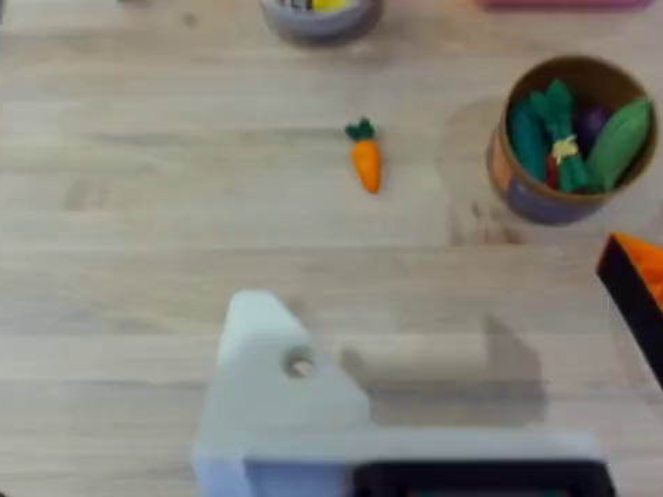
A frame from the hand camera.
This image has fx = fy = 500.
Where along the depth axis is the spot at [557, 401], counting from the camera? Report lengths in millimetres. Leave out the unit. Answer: 479
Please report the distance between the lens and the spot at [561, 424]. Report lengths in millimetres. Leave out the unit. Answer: 471
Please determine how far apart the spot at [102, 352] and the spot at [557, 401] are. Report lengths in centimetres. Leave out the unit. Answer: 46.9
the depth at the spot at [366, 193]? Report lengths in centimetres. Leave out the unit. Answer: 57.9
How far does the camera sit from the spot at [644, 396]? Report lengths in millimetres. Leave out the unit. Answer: 470
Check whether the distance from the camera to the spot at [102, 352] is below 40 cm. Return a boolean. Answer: false
